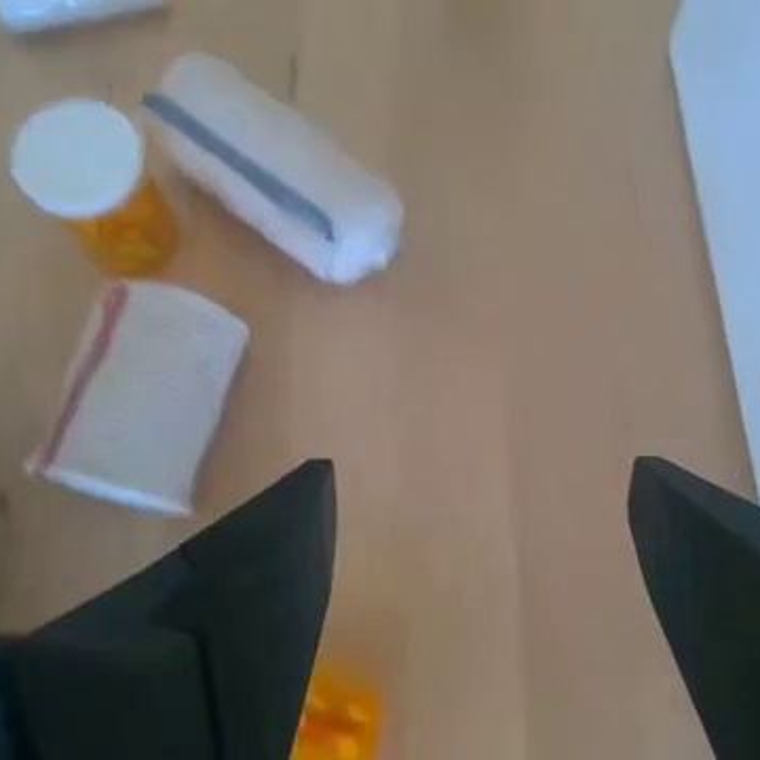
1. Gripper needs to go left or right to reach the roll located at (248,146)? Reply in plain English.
With the gripper as reference, the roll located at (248,146) sits to the left.
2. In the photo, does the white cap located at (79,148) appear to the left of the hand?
Yes.
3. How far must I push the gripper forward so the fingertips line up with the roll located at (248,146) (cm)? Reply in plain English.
Looking down the gripper's axis, the fingertips are behind the roll located at (248,146) by 18.9 centimeters.
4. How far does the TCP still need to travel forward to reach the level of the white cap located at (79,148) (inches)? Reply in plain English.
The fingertips would draw level with the white cap located at (79,148) after a forward move of 6.2 inches.
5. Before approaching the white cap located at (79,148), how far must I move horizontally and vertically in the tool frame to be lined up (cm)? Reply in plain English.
In the end effector's frame, pointing the fingers straight at the white cap located at (79,148) calls for a shift of 13.7 centimeters left and 4.8 centimeters up.
